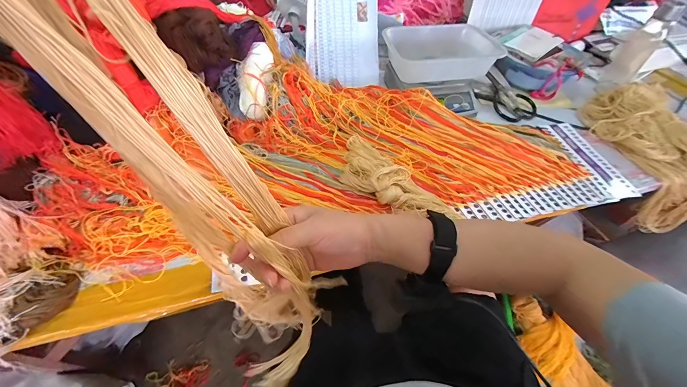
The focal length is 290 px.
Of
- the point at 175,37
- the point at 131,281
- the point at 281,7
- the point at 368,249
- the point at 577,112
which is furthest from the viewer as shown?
the point at 281,7

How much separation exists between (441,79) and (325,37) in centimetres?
31.3

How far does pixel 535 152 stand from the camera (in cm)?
64.0

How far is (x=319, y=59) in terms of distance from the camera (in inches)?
29.68

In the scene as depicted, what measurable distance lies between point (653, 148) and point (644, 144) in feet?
0.055

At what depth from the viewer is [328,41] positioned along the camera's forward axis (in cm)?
74.3

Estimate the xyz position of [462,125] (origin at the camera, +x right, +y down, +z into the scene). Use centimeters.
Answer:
(27.9, -15.8, 67.6)

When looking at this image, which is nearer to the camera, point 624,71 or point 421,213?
point 421,213

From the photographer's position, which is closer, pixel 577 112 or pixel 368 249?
pixel 368 249

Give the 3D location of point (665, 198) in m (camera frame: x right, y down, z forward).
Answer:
(0.711, 0.012, 0.639)

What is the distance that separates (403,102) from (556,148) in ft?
1.186

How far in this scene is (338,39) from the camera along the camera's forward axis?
0.746 meters

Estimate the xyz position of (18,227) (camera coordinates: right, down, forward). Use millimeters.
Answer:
(-481, 50, 428)

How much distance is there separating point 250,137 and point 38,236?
38.2 centimetres

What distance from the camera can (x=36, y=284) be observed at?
418mm

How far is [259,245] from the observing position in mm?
243

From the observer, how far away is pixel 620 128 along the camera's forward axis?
0.684 meters

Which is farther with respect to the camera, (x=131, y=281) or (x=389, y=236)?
(x=131, y=281)

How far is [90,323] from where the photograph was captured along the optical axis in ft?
1.445

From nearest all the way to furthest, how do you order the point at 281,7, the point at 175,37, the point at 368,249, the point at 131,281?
the point at 368,249 → the point at 131,281 → the point at 175,37 → the point at 281,7

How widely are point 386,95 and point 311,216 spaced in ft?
1.663

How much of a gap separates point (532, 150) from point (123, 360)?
1.264 m

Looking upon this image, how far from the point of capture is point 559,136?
70.3 cm
